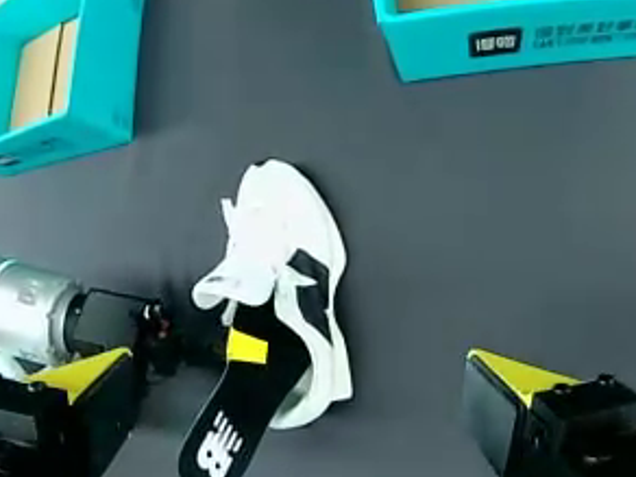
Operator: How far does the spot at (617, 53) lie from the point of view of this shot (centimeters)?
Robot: Approximately 41.3cm.
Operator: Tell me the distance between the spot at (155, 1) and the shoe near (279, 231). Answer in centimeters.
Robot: They're about 47.5cm apart.
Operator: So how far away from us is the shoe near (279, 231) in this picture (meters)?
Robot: I'd estimate 0.474m.
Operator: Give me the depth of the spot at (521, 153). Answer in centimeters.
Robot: Approximately 46.1cm.
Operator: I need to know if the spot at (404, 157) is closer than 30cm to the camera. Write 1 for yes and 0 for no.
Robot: 0
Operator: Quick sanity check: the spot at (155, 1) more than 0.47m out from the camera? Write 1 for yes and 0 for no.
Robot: 1
